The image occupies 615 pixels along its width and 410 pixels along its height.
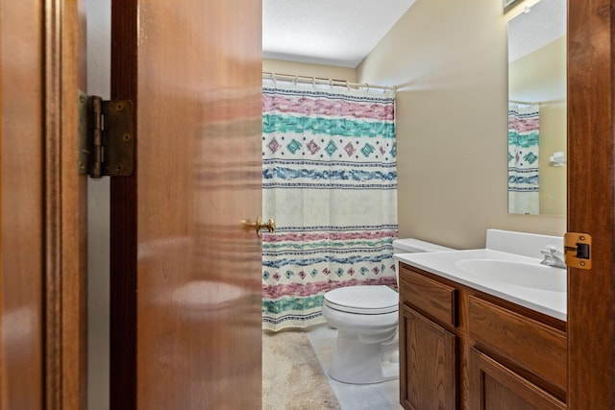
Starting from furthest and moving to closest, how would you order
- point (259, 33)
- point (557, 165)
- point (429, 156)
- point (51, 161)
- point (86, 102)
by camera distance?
point (429, 156)
point (557, 165)
point (259, 33)
point (86, 102)
point (51, 161)

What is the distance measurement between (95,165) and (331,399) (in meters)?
1.68

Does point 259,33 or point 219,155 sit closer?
point 219,155

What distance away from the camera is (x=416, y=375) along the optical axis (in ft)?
4.47

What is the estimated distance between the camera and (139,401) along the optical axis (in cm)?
41

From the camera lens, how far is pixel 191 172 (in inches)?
21.1

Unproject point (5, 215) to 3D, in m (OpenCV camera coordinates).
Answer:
(-0.25, 0.01, 0.26)

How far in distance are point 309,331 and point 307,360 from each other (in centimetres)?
46

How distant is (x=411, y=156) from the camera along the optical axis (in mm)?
2381

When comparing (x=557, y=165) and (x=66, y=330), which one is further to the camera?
(x=557, y=165)

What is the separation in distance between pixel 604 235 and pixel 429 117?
1.76 metres

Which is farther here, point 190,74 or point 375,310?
point 375,310

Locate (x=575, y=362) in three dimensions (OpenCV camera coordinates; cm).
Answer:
(50, 30, 60)

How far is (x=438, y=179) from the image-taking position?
2049 millimetres

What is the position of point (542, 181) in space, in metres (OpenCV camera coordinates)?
(1.00, -0.10, 1.36)

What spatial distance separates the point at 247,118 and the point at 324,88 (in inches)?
70.3

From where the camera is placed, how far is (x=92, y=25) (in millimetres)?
382

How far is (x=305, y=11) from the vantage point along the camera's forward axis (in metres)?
2.39

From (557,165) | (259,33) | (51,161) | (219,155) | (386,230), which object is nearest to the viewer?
(51,161)

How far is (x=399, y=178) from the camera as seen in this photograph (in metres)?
2.59

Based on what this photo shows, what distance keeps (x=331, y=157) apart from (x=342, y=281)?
39.2 inches

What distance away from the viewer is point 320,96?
8.19 feet

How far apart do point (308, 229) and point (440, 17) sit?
166 cm
